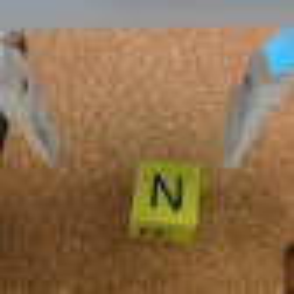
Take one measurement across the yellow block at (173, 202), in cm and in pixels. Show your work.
True size ≈ 3.3 cm
Edges: (136, 198), (198, 206)
Size in pixels = √((198 - 136)² + (206 - 198)²) = 63 px
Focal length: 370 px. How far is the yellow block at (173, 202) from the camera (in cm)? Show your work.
Depth = focal length · true size / size in pixels = 370 · 3.3 / 63 = 19.4 cm
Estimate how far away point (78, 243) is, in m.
0.212
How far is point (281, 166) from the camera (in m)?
0.245
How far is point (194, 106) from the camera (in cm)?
26.4
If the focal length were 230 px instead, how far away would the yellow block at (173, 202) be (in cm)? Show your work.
Depth = focal length · true size / size in pixels = 230 · 3.3 / 63 = 12.0 cm
